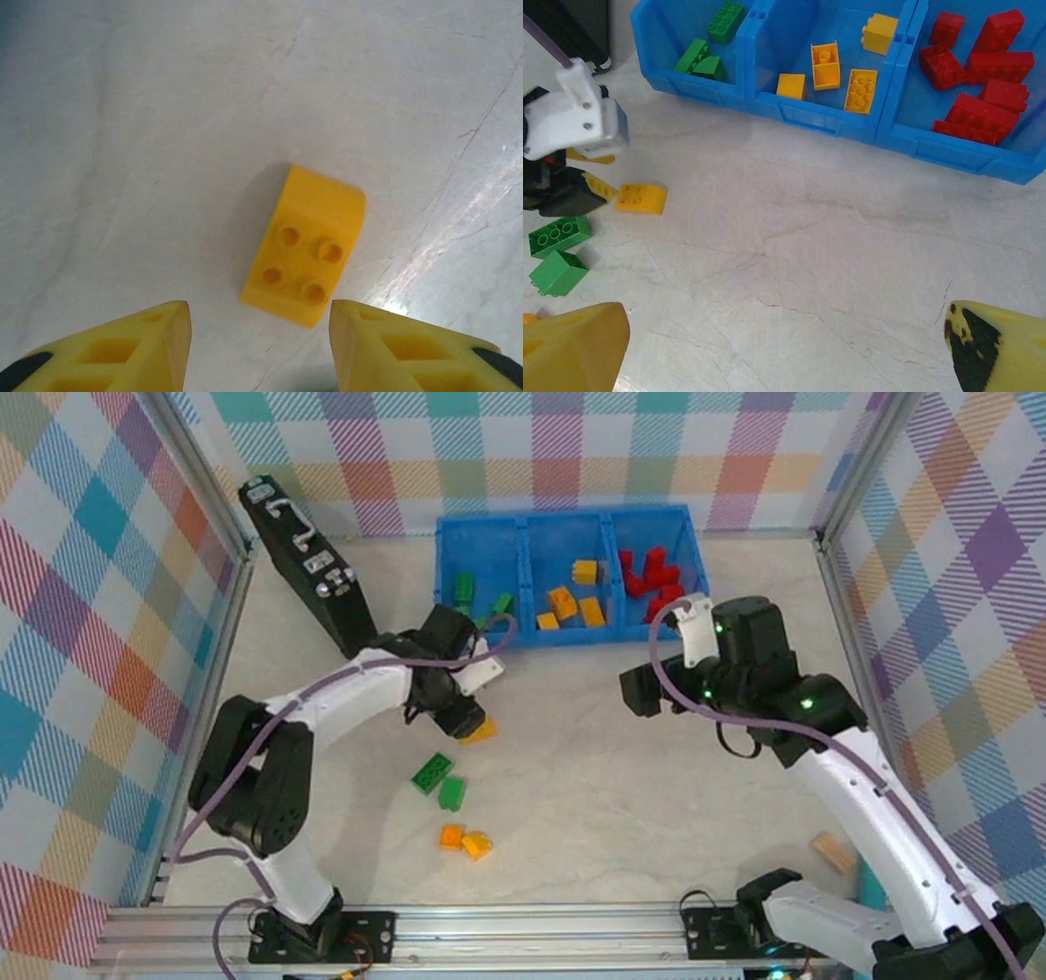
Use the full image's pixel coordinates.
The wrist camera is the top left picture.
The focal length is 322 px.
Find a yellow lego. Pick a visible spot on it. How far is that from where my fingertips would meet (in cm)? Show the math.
Where the fingertips would meet: at (259, 318), depth ≈ 9.3 cm
Yellow lego: at (304, 245), depth ≈ 11.7 cm
Forward = object depth − fingertip depth = 11.7 − 9.3 = 2.4 cm
Right of the fingertips ≈ 1.6 cm
Down from the fingertips ≈ -1.8 cm
Total distance = √(forward² + right² + down²) = √(2.4² + 1.6² + (-1.8)²) = 3.4 cm
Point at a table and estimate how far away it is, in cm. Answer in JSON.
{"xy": [122, 122], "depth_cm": 13.4}
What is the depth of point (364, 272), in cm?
13.7
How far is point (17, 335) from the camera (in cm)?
15.2
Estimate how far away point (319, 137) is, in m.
0.130
